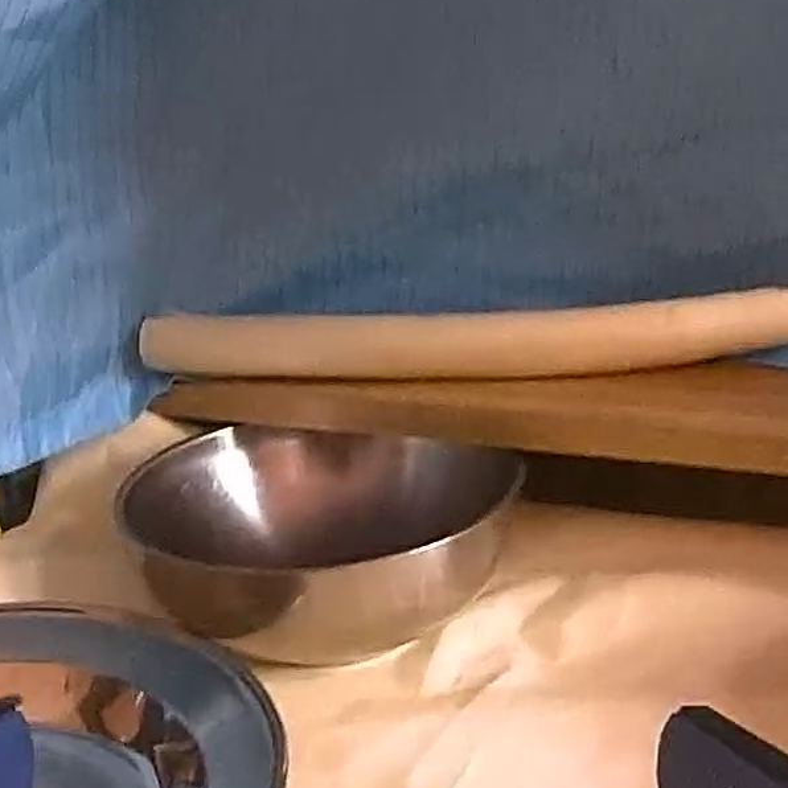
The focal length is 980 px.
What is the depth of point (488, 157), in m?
0.321
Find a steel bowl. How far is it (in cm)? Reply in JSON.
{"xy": [255, 528], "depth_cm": 32.7}
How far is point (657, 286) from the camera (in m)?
0.327
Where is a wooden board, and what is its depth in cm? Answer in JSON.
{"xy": [711, 414], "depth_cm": 27.7}
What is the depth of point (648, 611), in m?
0.291
